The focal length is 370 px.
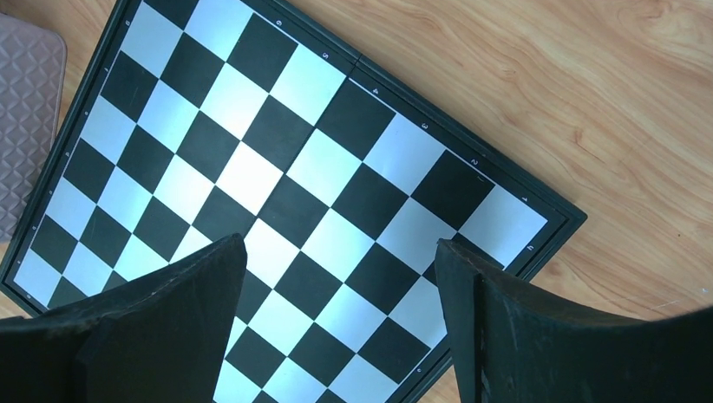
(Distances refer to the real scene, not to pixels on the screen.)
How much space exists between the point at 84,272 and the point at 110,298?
0.255 m

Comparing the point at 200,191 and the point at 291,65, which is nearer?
the point at 291,65

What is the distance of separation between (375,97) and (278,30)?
0.238 feet

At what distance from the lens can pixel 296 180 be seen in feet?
0.779

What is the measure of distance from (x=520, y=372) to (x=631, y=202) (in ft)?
0.662

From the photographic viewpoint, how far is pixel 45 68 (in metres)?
0.268

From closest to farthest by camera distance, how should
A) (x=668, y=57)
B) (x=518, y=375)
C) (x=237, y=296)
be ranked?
(x=518, y=375) → (x=237, y=296) → (x=668, y=57)

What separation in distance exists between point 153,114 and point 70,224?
0.115m

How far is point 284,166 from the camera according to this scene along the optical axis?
0.238m

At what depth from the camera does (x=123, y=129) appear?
0.842 ft

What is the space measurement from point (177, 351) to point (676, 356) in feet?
0.319

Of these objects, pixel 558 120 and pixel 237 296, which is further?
pixel 558 120

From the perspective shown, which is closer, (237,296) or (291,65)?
(237,296)

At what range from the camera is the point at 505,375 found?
7.9cm

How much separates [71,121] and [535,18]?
31.6 cm

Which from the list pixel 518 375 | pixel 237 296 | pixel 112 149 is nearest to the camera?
pixel 518 375

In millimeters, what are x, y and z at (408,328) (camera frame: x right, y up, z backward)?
(33, -82, -240)

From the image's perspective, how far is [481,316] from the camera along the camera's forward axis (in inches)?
3.65

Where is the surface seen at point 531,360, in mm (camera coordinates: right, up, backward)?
(32, -29, -68)

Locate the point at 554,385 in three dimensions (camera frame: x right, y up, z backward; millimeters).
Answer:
(33, -30, -61)

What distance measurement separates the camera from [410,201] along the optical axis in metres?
0.226

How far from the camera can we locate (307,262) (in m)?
0.245

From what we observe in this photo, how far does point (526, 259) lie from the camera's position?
21.9 cm
